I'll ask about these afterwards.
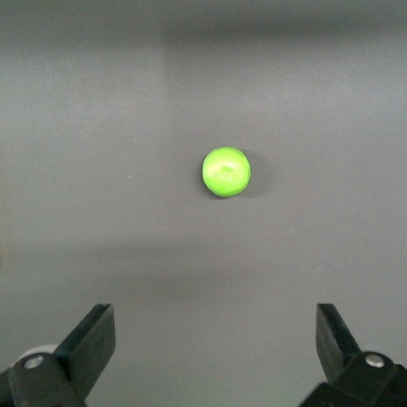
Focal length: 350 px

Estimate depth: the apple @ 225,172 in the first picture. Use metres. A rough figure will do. 0.52 metres.
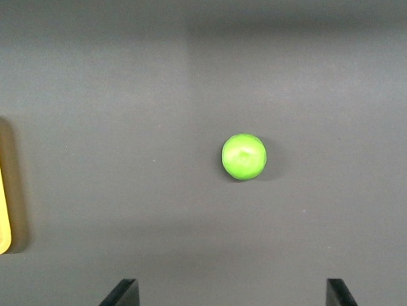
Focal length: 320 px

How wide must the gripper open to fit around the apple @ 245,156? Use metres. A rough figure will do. 0.08 metres.
